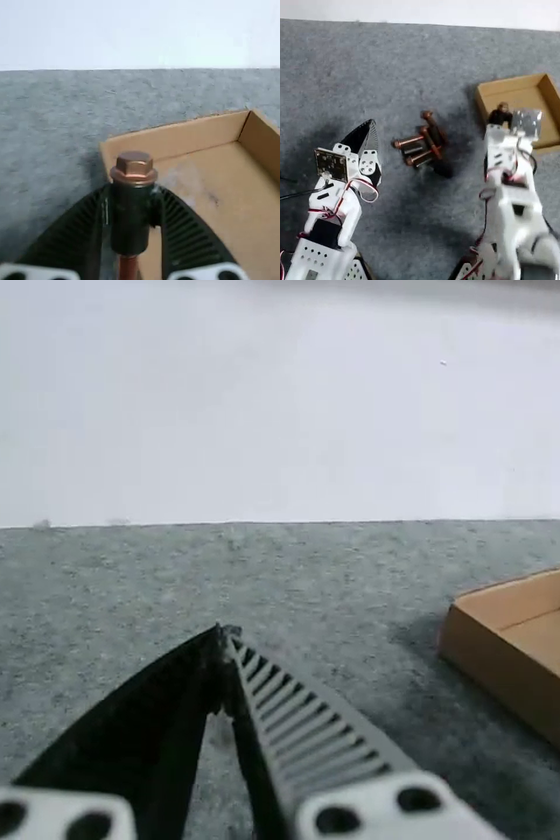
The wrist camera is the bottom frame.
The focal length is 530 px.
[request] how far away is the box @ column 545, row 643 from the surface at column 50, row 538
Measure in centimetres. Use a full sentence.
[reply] A string stretched from the surface at column 50, row 538 to the box @ column 545, row 643 would measure 37.4cm.
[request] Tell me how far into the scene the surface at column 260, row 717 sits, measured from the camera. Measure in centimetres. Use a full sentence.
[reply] Measured from the camera, the surface at column 260, row 717 is 10.2cm away.
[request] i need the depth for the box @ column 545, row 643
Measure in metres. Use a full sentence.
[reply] From the viewpoint of this photo, the box @ column 545, row 643 is 0.373m away.
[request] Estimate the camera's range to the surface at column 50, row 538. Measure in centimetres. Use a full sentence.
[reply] The range from the camera to the surface at column 50, row 538 is 41.1cm.
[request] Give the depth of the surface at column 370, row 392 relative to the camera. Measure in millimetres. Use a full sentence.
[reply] Seen from the camera, the surface at column 370, row 392 lies at a depth of 460mm.
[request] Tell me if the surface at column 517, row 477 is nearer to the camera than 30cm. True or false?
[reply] False
